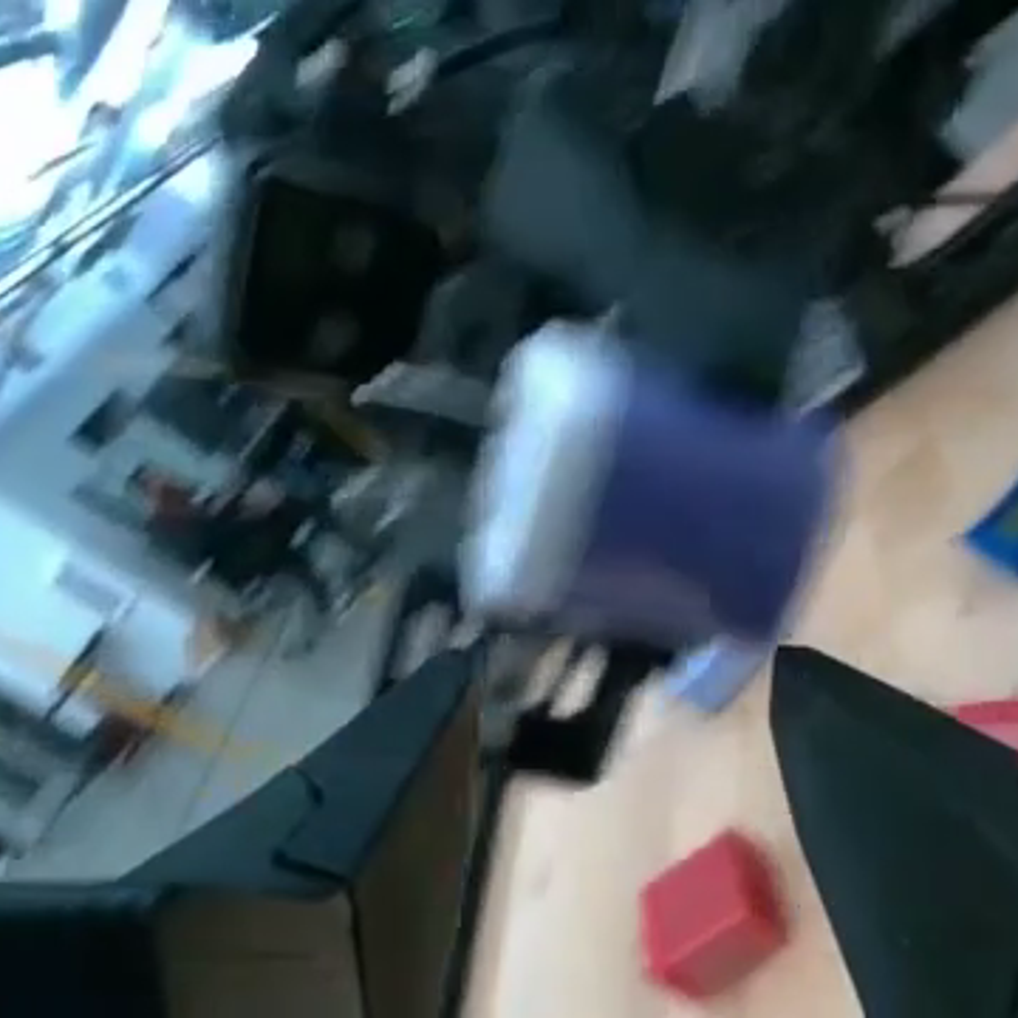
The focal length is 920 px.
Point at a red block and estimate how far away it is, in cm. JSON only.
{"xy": [714, 928], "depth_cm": 36.0}
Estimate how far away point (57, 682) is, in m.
4.881
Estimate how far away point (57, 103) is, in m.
4.280
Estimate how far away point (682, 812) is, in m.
0.462
